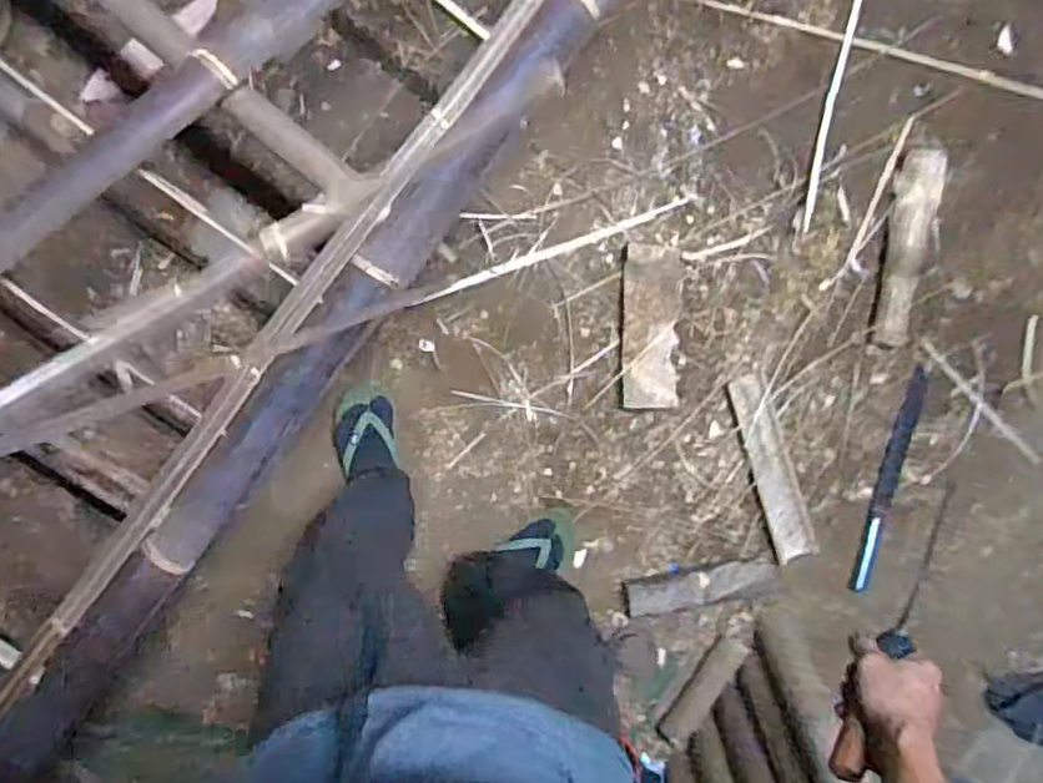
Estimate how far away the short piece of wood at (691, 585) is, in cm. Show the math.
Edge pixels: (624, 603), (778, 572)
Real size ≈ 30.2 cm
Apparent size = √((778 − 624)² + (603 − 572)²) = 157 px
Focal length ≈ 750 px
Distance = focal length × real size / apparent size = 750 × 30.2 / 157 = 144.3 cm
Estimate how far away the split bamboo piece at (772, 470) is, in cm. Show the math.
Edge pixels: (743, 375), (799, 558)
Real size ≈ 36.4 cm
Apparent size = √((799 − 743)² + (558 − 375)²) = 191 px
Distance = focal length × real size / apparent size = 750 × 36.4 / 191 = 142.9 cm
